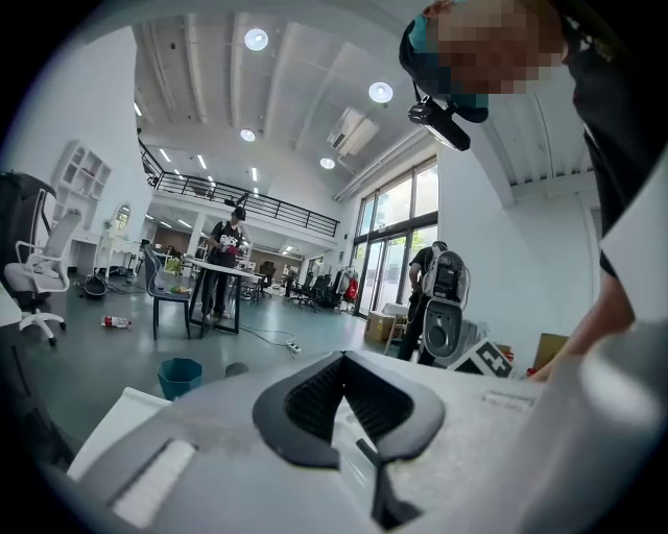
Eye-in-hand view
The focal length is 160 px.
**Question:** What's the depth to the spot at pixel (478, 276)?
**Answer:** 1745 millimetres

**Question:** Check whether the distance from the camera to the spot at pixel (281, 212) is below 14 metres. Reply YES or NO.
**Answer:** YES

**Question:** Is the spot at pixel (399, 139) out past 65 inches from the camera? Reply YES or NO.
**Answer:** YES

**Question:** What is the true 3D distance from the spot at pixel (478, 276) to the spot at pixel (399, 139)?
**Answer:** 4214 millimetres

